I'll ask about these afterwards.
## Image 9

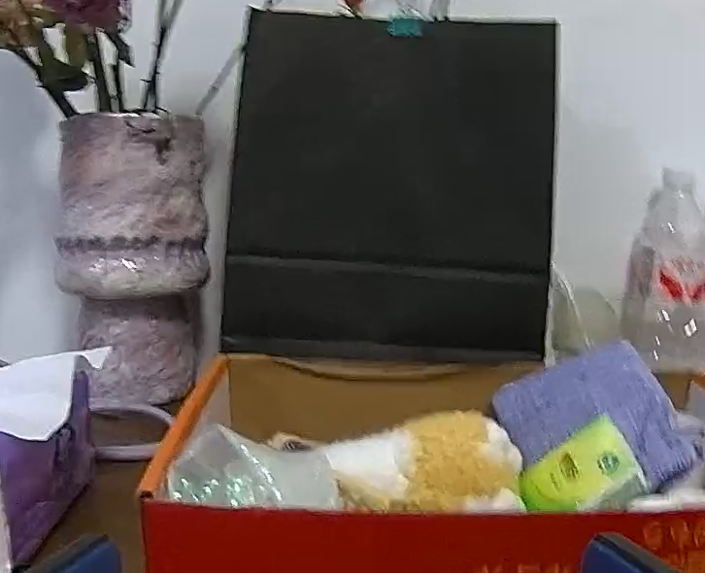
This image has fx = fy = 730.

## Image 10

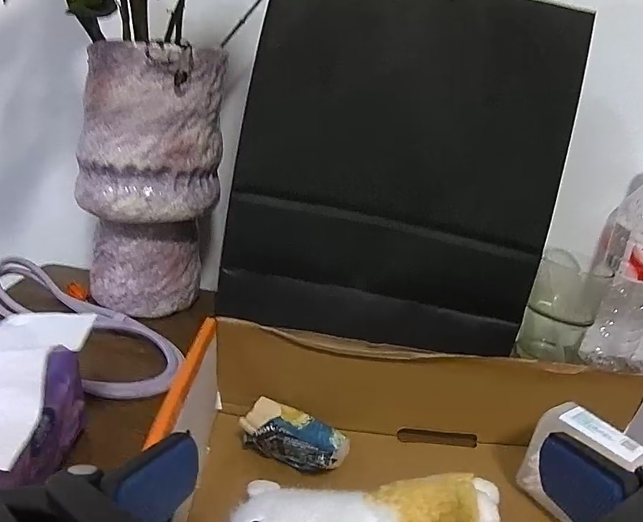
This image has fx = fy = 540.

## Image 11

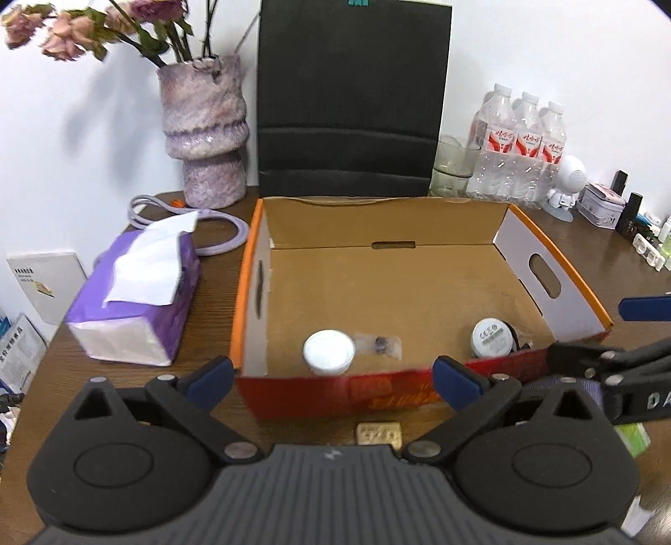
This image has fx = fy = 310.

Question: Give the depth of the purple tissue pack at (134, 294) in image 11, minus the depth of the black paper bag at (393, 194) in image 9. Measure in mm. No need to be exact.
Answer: -333 millimeters

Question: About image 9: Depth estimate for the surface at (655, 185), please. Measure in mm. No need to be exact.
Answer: roughly 646 millimeters

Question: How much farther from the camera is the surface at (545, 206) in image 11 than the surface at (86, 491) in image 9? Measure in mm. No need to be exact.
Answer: 134 millimeters

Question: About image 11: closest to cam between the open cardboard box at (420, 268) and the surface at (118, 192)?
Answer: the open cardboard box at (420, 268)

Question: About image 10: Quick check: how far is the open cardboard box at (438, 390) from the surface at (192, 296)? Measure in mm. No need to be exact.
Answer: roughly 258 millimeters

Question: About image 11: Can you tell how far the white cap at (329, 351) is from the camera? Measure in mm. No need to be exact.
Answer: roughly 252 millimeters

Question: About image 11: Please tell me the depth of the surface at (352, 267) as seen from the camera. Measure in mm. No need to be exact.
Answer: roughly 360 millimeters

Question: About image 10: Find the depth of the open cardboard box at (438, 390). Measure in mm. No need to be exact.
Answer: roughly 341 millimeters

